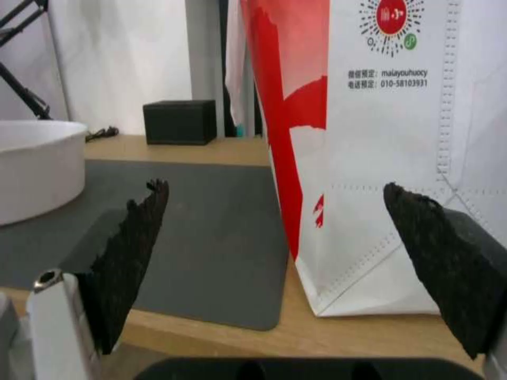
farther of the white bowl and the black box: the black box
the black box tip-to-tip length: 0.22 m
